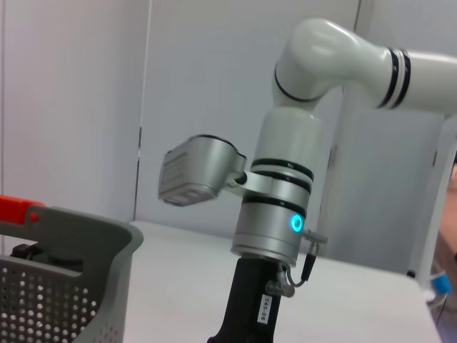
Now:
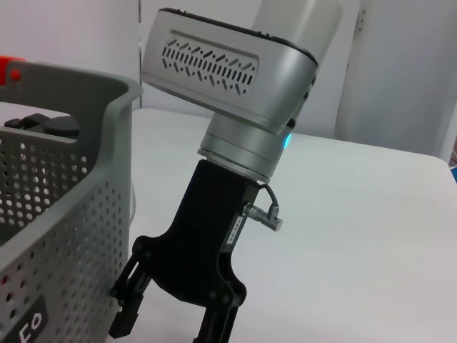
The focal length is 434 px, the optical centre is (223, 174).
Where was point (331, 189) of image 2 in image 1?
[310, 310]
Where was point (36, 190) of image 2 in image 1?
[39, 316]
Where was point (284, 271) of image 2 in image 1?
out of view
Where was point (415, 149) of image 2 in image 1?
[391, 268]
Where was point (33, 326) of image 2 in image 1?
out of view
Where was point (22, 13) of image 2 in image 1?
[39, 149]
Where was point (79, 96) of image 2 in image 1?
[88, 237]
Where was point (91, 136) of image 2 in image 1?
[94, 271]
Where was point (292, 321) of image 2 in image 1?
out of view
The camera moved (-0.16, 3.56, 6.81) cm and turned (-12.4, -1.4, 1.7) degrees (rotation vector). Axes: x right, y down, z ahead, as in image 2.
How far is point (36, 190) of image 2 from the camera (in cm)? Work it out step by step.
In image 1: (39, 316)
Lens distortion: small
Without the rotation = (39, 316) rotated by (12.4, 1.4, -1.7) degrees = (62, 221)
Disparity in y = 221 - 190 = 31 px
Pixels from centre = 221 - 174 = 47 px
Depth = (focal length * move down - pixels from centre * move ahead) / disparity = (434 * 3.56 - 47 * 6.81) / 31 = (1545.04 - 320.07) / 31 = 1224.97 / 31 = 39.5 cm
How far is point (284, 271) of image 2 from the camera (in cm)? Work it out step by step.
In image 1: out of view, so can't triangulate
Depth: about 45.1 cm
